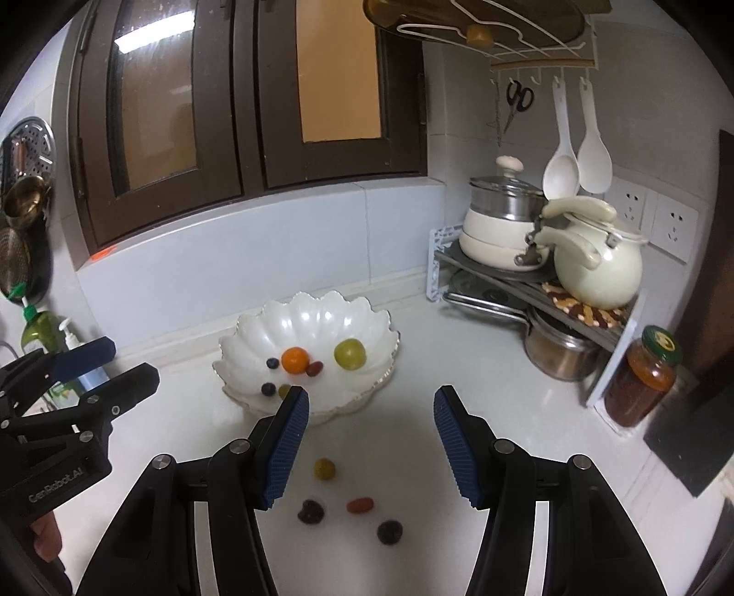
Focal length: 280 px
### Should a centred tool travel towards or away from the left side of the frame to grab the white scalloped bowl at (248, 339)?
towards

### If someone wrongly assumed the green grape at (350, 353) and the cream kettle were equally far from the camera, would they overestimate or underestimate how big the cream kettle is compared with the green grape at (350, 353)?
overestimate

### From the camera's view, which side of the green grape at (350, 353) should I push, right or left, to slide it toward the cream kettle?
left

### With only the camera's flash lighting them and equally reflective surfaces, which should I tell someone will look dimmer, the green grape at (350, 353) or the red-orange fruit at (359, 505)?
the green grape

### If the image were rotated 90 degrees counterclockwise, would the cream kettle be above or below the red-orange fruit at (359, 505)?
above

